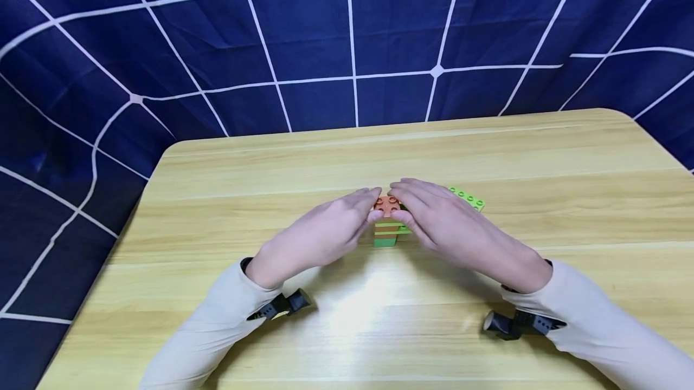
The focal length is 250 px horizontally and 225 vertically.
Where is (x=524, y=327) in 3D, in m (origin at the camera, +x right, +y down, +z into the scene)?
(0.191, 0.152, 0.259)

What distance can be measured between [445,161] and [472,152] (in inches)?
2.30

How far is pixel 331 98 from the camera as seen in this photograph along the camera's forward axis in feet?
1.733

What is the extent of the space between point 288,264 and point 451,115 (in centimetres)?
49.8

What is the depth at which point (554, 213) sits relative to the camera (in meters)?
0.404

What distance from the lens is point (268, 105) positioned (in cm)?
54.3

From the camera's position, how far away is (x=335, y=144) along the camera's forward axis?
529 mm

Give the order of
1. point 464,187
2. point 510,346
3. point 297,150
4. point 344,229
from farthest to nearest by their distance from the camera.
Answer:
1. point 297,150
2. point 464,187
3. point 510,346
4. point 344,229

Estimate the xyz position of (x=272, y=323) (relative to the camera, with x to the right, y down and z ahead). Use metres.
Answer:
(-0.093, 0.201, 0.352)

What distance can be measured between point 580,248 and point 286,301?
41.7 centimetres

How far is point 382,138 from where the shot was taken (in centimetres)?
52.6

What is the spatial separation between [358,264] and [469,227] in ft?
0.614

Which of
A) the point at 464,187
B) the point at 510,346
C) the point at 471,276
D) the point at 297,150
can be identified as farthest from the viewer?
the point at 297,150

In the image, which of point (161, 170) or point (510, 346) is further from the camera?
point (161, 170)

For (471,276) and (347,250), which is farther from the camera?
(471,276)

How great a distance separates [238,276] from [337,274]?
0.171 metres

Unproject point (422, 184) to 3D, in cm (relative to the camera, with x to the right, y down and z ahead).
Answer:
(10.5, -1.4, 31.5)

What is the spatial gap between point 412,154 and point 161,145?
22.37 inches

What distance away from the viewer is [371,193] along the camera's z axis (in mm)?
311

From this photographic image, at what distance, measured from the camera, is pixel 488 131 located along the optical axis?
1.692 ft

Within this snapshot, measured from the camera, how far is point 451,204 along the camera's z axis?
0.271 m

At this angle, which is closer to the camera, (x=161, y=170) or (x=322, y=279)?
(x=322, y=279)

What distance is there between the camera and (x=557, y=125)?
20.50 inches
